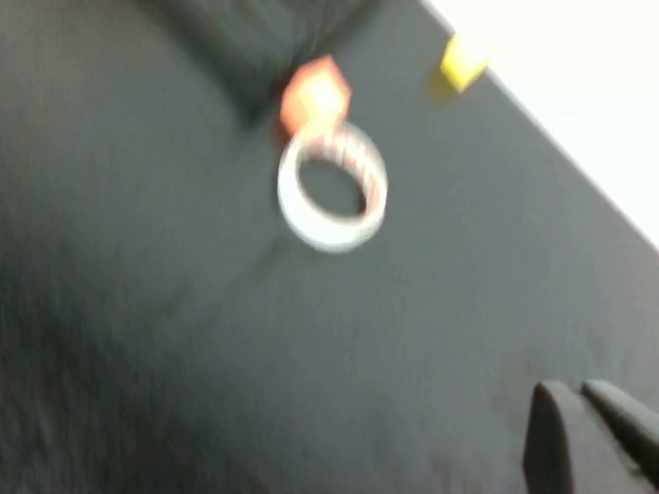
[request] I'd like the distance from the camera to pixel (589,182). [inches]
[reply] 28.3 in
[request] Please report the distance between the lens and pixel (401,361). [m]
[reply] 0.524 m
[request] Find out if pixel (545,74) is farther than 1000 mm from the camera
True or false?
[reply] False
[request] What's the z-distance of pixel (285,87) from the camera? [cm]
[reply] 53.4 cm
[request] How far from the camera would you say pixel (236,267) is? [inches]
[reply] 18.9 in
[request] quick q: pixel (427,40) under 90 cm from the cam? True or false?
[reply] True
